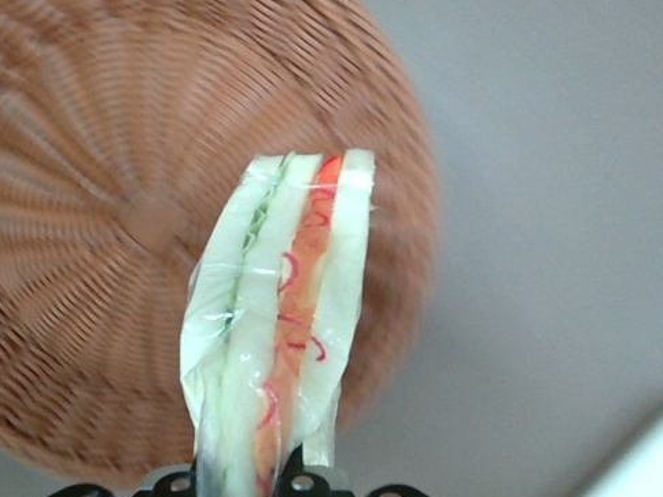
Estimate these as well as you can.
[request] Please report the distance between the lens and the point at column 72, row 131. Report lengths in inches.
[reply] 11.4 inches
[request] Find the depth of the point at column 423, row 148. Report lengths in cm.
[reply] 25.1 centimeters
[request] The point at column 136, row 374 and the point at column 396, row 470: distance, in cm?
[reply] 17.5 centimeters
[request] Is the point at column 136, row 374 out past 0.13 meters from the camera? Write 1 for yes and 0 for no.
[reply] 1
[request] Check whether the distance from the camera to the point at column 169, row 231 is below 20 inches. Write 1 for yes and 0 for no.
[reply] 1
